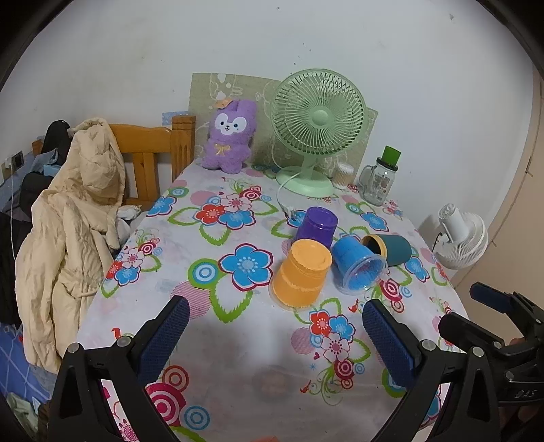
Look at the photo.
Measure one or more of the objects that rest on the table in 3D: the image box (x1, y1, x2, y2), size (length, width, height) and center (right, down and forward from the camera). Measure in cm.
orange plastic cup: [271, 239, 332, 308], [5.9, 5.1, 8.0], [3.4, 7.3, 26.0] cm

